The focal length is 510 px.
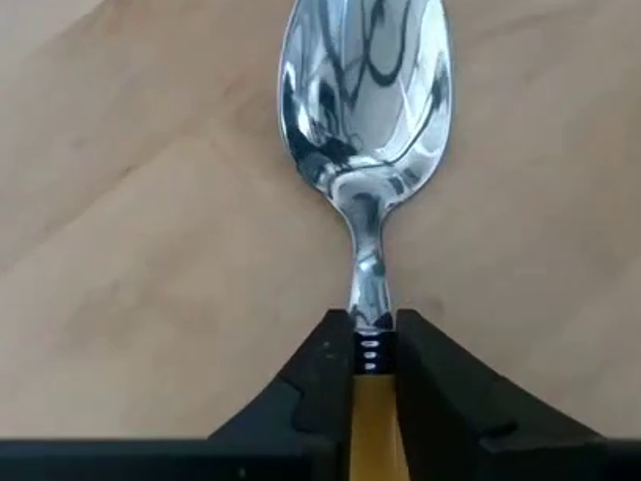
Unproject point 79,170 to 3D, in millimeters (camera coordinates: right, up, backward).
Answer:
(-61, 18, -128)

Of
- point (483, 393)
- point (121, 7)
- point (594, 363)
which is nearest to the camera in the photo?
point (483, 393)

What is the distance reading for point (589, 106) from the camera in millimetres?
119

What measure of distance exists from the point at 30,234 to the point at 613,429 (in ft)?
0.46

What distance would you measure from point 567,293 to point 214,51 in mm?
103

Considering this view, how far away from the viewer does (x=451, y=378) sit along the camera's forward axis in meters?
0.07

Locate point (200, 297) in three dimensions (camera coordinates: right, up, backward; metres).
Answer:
(-0.028, -0.013, -0.119)

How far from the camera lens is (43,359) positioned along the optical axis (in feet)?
0.39

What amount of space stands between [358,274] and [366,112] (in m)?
0.04

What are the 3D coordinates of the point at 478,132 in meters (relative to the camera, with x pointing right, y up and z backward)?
(0.037, 0.025, -0.120)

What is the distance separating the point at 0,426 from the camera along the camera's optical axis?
11.7 cm

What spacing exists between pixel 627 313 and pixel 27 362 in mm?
137

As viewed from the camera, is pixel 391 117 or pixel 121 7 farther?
pixel 121 7

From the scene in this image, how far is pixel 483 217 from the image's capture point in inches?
4.56

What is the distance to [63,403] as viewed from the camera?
0.12m

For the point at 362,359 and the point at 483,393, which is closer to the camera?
the point at 483,393

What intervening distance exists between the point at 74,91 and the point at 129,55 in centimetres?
1.7

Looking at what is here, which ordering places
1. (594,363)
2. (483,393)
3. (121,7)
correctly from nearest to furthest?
1. (483,393)
2. (594,363)
3. (121,7)

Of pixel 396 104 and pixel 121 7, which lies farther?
pixel 121 7

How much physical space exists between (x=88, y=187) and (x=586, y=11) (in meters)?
0.13

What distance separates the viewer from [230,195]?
0.403ft

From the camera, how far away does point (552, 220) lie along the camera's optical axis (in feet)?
0.37

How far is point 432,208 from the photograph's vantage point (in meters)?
0.12
